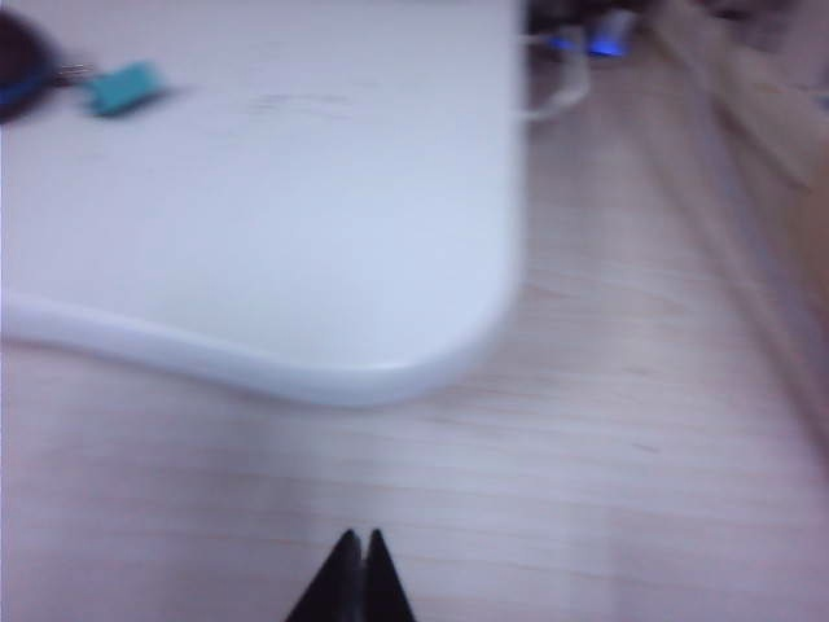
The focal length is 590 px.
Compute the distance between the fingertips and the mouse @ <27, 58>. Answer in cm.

22.8 centimeters.

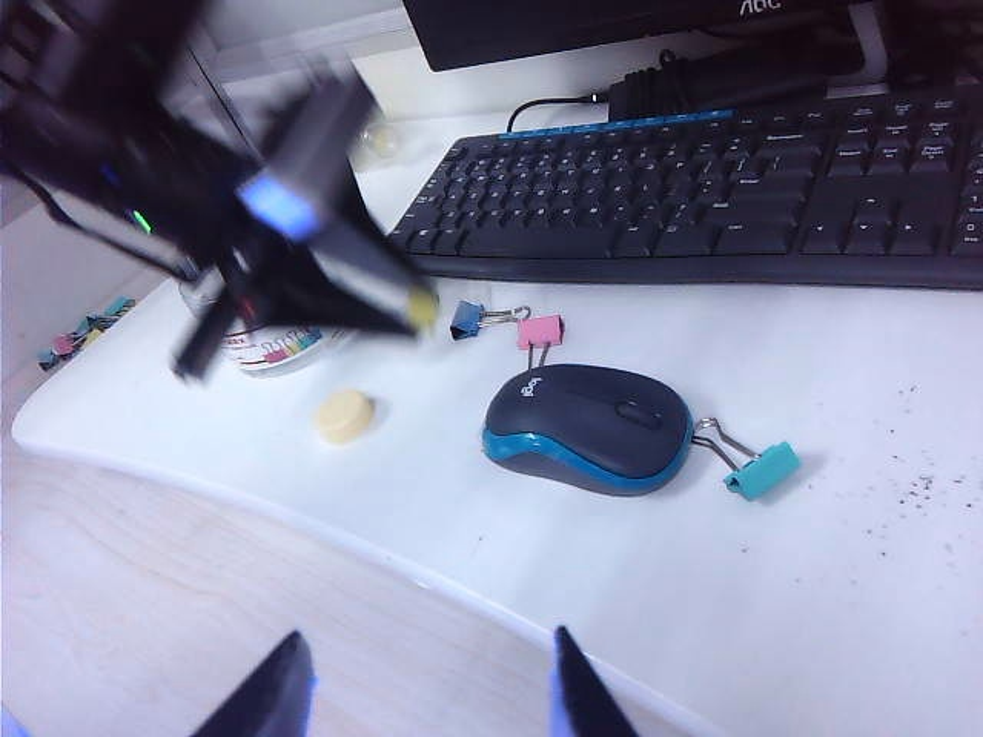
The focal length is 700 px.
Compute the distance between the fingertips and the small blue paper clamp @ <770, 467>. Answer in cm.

21.1 centimeters.

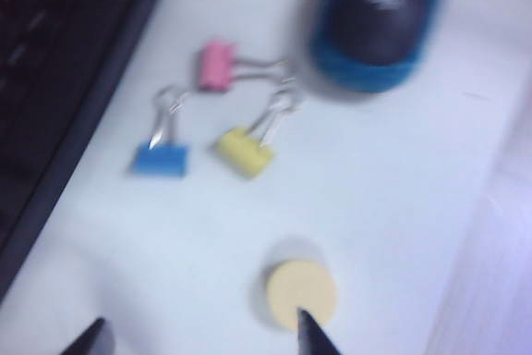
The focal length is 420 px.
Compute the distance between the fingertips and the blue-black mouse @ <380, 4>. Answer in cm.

16.2 centimeters.

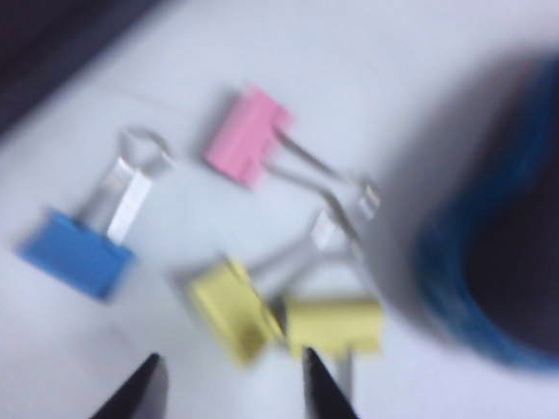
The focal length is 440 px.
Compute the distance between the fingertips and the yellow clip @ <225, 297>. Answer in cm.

2.8 centimeters.

